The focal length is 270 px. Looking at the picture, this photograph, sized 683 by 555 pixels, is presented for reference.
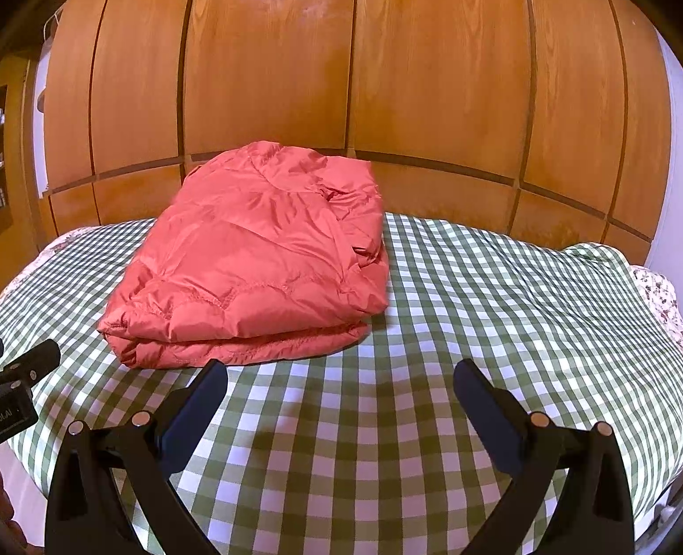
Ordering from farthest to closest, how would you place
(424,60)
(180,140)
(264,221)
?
(180,140)
(424,60)
(264,221)

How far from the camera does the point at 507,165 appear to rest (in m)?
0.483

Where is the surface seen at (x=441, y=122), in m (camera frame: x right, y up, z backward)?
(0.197, 0.306, -0.449)

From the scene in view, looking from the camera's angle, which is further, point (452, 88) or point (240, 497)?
point (452, 88)

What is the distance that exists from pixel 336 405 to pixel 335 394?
11 mm

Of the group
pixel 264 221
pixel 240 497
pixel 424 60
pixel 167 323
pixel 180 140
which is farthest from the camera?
pixel 180 140

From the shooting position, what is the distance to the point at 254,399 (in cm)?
19.1

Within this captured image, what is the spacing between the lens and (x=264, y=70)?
1.312ft

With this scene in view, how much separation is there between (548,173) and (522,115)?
158mm

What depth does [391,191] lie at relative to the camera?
1.801 feet

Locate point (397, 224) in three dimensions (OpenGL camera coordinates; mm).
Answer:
(107, 102, -514)

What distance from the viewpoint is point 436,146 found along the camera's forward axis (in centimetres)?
48.2

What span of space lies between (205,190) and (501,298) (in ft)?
1.359

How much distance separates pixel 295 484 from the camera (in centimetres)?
13.5

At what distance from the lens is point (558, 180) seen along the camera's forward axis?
477mm

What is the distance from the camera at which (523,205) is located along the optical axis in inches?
21.02

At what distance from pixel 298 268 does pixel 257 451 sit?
142 millimetres

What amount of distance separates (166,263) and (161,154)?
467mm

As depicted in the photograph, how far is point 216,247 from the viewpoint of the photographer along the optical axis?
222 millimetres

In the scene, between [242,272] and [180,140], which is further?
[180,140]

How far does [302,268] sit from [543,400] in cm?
25.9

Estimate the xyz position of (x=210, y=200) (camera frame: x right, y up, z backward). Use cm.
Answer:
(-14.6, 8.7, -27.3)
